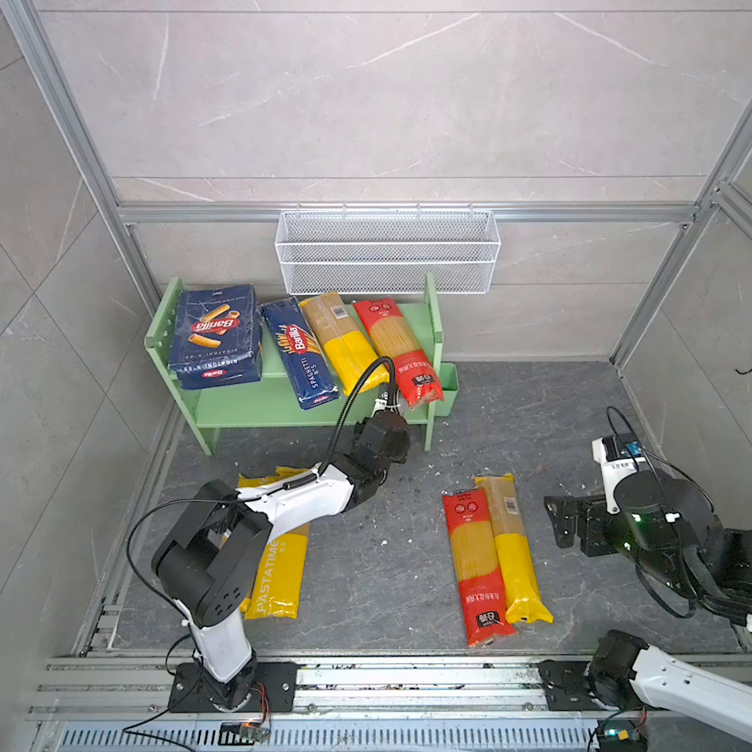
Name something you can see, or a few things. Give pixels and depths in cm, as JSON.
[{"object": "white wire mesh basket", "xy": [312, 260], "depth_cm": 95.2}]
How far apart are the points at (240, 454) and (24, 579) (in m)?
0.442
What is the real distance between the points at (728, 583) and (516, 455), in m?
0.642
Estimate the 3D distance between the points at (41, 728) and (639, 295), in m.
1.449
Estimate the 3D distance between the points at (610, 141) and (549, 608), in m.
0.864
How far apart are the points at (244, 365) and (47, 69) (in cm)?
56.2
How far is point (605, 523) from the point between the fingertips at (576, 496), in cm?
10.4
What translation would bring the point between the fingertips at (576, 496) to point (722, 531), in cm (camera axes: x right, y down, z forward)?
5.1, -1.0, -20.8
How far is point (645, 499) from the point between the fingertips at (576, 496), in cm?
21.9
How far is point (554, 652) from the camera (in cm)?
79.5
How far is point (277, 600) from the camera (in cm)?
82.2
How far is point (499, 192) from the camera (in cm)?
91.8
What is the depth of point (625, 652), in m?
0.659
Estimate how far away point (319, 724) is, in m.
0.722
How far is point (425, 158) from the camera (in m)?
0.861
